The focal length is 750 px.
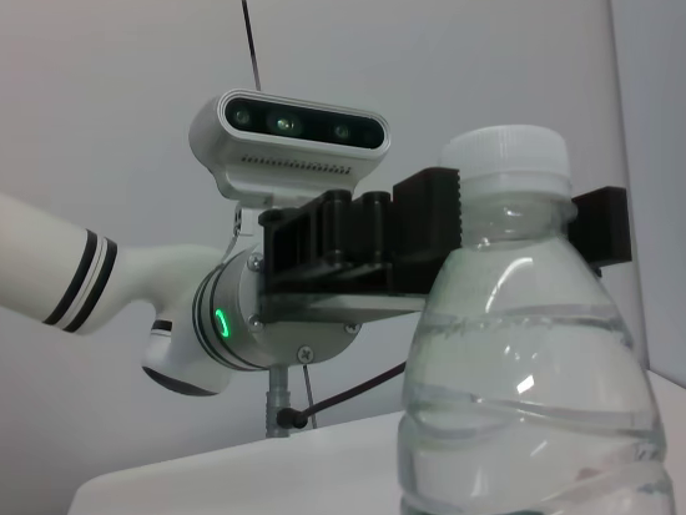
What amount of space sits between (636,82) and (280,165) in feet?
1.795

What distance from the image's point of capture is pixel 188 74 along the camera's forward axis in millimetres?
718

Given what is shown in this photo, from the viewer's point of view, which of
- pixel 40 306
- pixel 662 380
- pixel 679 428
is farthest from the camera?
pixel 662 380

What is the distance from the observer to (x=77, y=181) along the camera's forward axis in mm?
717

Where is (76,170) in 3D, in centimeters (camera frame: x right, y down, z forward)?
(-25.1, -8.3, 71.5)

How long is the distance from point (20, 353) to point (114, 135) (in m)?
0.229

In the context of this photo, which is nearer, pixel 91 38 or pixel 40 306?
pixel 40 306

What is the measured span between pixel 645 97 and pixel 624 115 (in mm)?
41

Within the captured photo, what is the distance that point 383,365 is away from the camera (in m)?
0.811

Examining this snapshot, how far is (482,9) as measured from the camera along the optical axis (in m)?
0.749

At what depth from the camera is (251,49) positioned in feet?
2.376

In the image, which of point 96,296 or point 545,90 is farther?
point 545,90

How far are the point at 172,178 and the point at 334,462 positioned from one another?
311mm

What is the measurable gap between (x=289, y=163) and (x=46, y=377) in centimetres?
52.9

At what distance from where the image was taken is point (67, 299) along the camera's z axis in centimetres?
39.3

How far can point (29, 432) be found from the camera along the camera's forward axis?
74.9 cm

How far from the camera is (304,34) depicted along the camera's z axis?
73.3cm

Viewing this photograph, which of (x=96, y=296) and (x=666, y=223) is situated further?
(x=666, y=223)

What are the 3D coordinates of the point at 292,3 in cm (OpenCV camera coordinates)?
(-4.9, -24.5, 72.6)

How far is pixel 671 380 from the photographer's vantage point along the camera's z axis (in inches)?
31.25

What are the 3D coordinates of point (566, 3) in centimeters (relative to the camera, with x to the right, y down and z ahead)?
(22.3, -25.4, 75.7)

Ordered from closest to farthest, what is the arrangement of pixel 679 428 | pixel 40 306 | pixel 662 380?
pixel 40 306 → pixel 679 428 → pixel 662 380

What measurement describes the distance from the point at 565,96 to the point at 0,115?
0.547 metres
